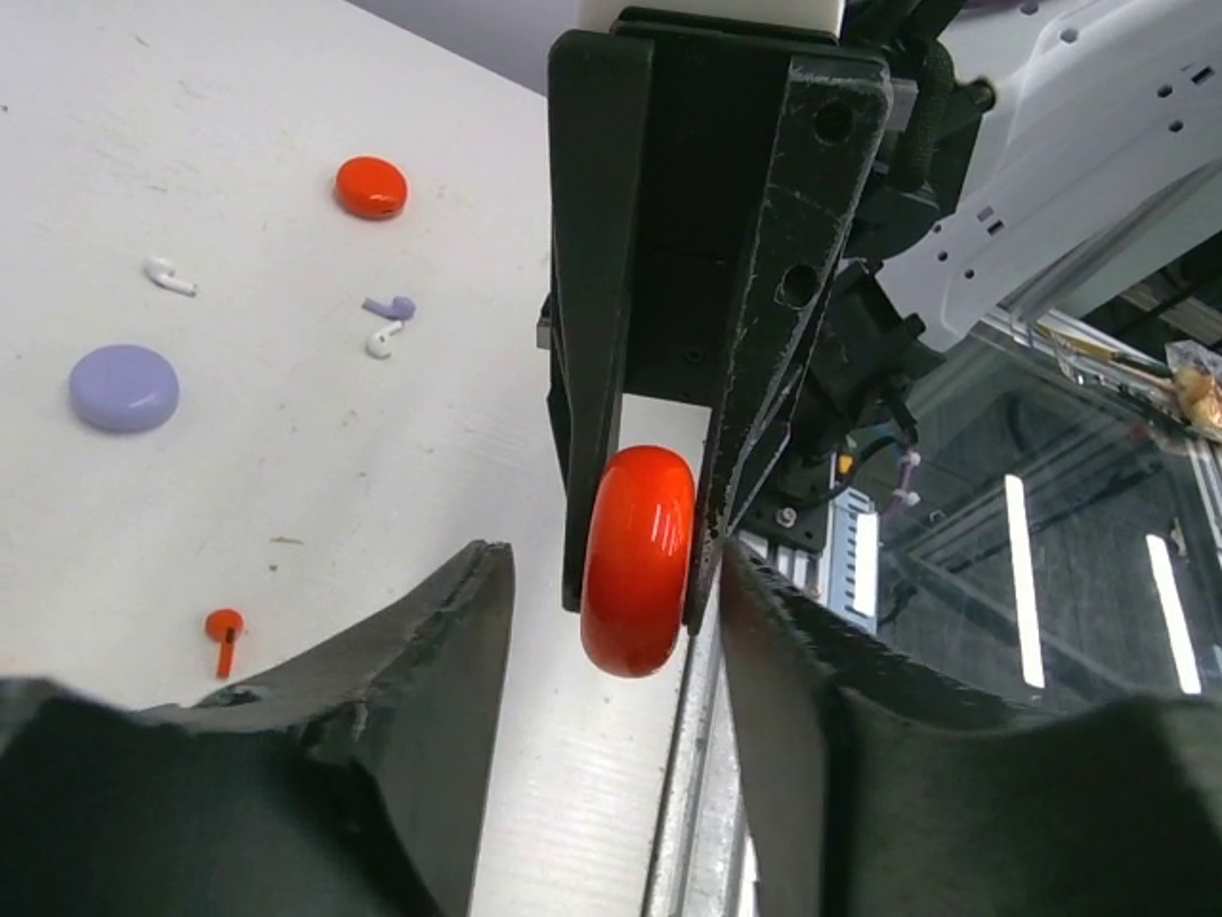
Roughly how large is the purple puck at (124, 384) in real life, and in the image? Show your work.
Actual size ~ 4.8 cm
Opposite edges: (124, 344), (124, 432)
Size in pixels = 432 - 344 = 88 px
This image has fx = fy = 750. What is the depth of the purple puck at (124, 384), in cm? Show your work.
Distance = focal length * actual size / size in pixels = 750 * 4.8 / 88 = 40.9 cm
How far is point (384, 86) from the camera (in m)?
0.609
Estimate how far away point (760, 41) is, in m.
0.153
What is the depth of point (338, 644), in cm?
9.1
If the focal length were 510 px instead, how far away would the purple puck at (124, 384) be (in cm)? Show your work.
Distance = focal length * actual size / size in pixels = 510 * 4.8 / 88 = 27.8 cm
